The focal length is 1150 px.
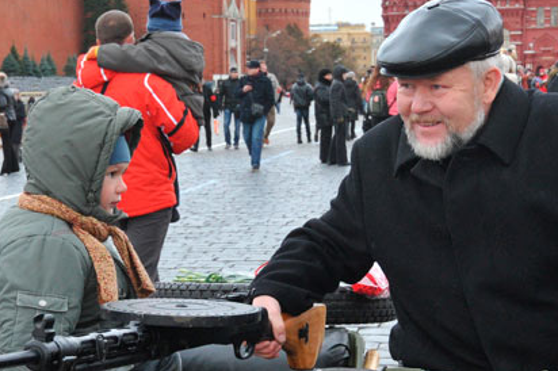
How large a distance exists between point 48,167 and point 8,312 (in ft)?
1.39

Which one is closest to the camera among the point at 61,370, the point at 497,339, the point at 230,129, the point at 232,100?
the point at 61,370

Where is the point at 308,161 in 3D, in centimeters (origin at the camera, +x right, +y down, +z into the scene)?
(49, -40, 1961)

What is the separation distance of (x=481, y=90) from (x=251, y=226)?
8535 millimetres

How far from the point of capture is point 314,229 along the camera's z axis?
281cm

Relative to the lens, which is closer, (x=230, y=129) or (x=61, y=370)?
(x=61, y=370)

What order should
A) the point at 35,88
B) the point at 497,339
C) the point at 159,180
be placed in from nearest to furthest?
1. the point at 497,339
2. the point at 159,180
3. the point at 35,88

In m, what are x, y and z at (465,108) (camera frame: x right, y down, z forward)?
(0.39, -0.16, 2.44)

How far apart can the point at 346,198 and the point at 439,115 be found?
439 mm

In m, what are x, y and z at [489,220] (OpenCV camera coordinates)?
(0.44, 0.07, 2.44)

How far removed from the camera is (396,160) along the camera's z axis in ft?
8.54

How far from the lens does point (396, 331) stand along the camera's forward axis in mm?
2649

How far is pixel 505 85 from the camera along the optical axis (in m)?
2.56

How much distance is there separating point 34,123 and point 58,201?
0.71ft

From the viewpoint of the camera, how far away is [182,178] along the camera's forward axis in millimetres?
17001

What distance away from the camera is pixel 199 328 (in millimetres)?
2067

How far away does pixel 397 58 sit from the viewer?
2369mm

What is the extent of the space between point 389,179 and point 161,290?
4.02 feet

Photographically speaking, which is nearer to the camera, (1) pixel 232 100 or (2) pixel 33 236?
(2) pixel 33 236

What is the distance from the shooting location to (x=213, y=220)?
1163 cm

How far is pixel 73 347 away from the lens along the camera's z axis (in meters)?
1.81

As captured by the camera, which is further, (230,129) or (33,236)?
(230,129)

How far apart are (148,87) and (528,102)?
360 cm
